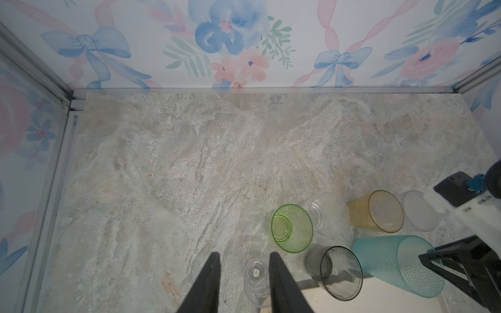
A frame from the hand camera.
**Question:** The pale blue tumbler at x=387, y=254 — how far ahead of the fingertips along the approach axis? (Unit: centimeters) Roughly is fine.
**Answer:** 13 cm.

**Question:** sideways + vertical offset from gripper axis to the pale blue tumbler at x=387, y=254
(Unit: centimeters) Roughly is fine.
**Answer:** 23 cm to the right, then 17 cm down.

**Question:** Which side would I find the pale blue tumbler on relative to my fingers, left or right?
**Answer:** Right.

